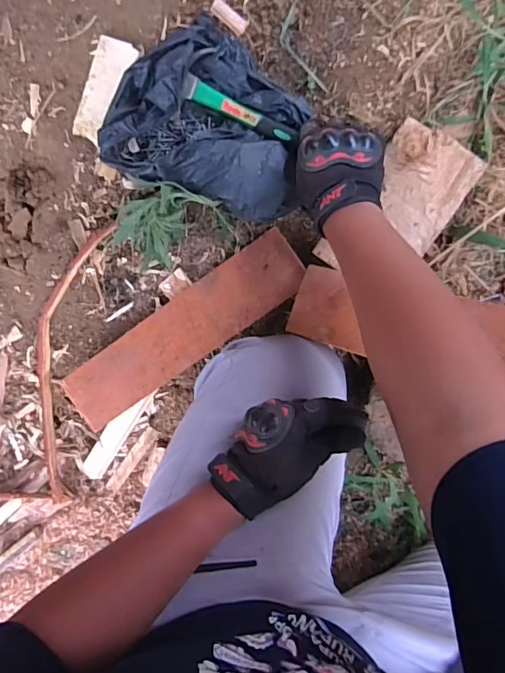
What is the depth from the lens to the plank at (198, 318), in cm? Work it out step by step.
Edge pixels: (75, 408), (295, 253)
Actual span across the line of sight ≈ 38.6 cm
Span in the image = √((295 − 75)² + (408 − 253)²) = 269 px
Focal length ≈ 460 px
Depth = focal length × actual span ÷ span in the image = 460 × 38.6 ÷ 269 = 66.0 cm
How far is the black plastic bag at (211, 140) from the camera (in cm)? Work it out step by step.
Edge pixels: (97, 135), (294, 206)
Actual span across the line of sight ≈ 26.7 cm
Span in the image = √((294 − 97)² + (206 − 135)²) = 209 px
Depth = focal length × actual span ÷ span in the image = 460 × 26.7 ÷ 209 = 58.8 cm
